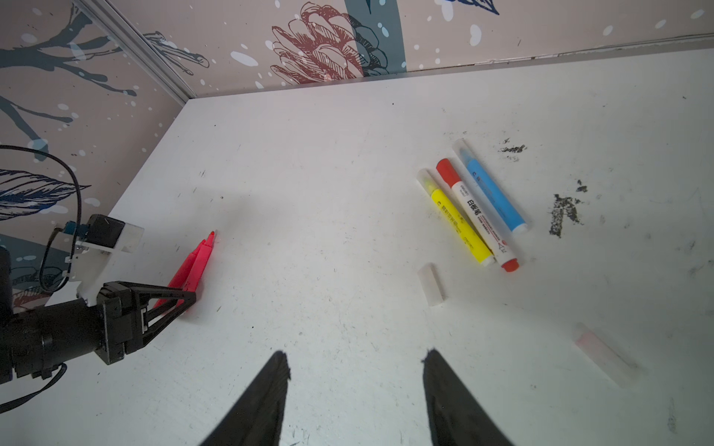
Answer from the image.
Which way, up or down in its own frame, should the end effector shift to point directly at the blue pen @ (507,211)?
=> Down
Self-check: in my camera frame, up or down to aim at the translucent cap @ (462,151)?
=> Up
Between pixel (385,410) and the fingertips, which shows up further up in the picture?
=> The fingertips
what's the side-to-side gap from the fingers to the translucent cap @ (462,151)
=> 13.9 cm to the right
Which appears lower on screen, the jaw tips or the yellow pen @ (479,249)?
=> The jaw tips
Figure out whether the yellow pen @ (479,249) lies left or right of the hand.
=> Right
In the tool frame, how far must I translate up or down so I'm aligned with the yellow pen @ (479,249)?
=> 5.4 cm down
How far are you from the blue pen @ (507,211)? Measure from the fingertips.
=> 24.1 cm
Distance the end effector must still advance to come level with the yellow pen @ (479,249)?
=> 15.3 cm
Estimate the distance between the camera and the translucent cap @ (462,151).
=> 31.8 cm
